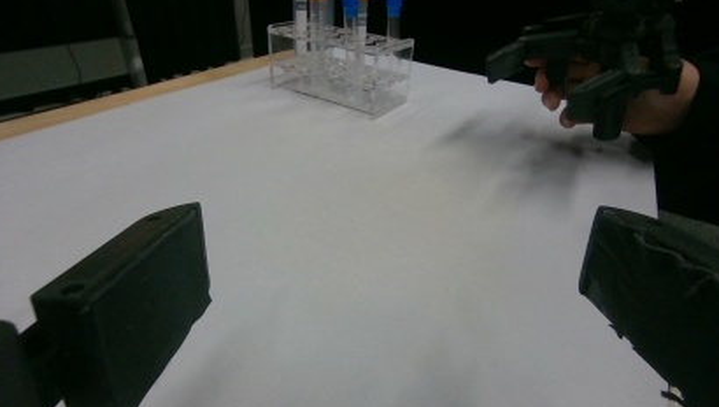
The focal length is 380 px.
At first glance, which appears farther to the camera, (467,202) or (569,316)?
(467,202)

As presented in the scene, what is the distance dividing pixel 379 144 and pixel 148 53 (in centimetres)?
224.0

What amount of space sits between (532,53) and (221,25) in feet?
8.23

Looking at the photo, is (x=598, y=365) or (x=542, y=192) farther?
(x=542, y=192)

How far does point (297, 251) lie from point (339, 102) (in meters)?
0.26

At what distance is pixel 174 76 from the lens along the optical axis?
2.27 metres

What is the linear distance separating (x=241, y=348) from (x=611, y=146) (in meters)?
0.41

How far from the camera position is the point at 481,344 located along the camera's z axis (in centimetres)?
19.2

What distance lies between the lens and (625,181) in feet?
1.11

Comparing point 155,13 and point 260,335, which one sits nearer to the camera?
point 260,335

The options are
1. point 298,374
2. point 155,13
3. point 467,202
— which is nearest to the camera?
point 298,374

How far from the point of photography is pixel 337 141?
37.2 centimetres

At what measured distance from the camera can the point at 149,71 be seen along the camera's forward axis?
2150 mm

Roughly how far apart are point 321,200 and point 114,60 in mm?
1735

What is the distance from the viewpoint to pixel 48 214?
25.3cm

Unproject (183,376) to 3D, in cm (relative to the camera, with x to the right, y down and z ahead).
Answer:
(-7.9, 7.7, 16.8)

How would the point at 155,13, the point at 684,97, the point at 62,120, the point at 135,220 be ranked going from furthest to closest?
the point at 155,13 → the point at 62,120 → the point at 684,97 → the point at 135,220

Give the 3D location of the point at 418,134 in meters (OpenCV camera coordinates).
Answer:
(0.061, -0.072, 0.397)

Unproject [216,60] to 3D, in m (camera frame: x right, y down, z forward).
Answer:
(-0.930, -0.931, 2.468)

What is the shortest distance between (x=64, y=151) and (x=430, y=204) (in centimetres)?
31.2

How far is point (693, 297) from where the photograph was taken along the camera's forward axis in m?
0.06

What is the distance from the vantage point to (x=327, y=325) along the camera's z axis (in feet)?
0.64

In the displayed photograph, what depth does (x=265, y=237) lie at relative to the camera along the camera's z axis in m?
0.25
